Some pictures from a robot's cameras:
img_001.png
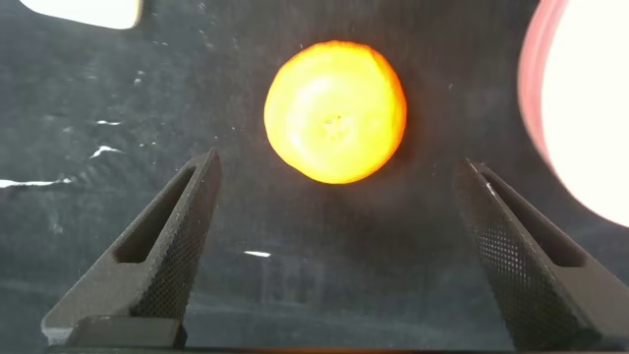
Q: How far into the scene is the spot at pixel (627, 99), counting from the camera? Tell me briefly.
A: Depth: 4.8 inches.
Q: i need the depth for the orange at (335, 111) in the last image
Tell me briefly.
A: About 5.9 inches from the camera.
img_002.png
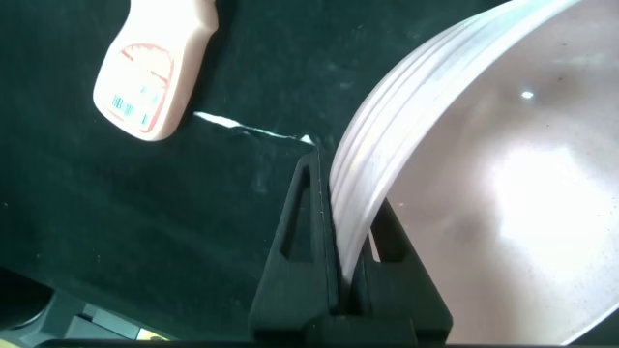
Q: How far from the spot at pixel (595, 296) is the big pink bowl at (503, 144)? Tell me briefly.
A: Around 4.2 inches.
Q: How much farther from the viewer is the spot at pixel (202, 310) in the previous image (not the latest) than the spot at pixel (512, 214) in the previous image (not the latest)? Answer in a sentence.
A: Depth difference is 7.5 inches.
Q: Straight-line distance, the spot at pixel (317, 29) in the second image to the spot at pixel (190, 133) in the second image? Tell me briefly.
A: Just about 4.3 inches.
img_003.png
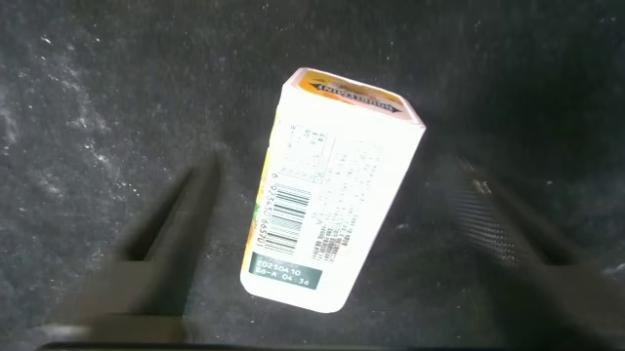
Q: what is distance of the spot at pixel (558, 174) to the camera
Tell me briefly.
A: About 5.0 inches.
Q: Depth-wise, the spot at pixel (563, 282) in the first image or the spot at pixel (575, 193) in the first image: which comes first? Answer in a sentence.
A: The spot at pixel (563, 282) in the first image is nearer the lens.
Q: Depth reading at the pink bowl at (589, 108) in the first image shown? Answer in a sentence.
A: I'd estimate 4.8 inches.
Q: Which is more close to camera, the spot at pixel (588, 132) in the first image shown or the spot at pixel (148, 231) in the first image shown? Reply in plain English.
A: The spot at pixel (148, 231) in the first image shown, I think.
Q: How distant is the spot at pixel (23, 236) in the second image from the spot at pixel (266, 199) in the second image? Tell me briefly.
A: About 9.8 inches, straight-line.
